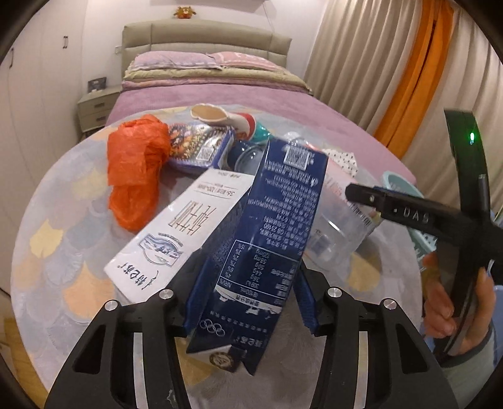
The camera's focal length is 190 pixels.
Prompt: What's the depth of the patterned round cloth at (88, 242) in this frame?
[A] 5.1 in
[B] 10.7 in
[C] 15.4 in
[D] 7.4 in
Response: A

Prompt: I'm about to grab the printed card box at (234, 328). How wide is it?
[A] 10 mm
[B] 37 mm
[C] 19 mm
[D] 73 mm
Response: B

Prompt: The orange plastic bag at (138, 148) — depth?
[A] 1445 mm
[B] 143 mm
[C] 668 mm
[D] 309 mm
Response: B

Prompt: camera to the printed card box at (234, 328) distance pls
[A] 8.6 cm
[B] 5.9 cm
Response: A

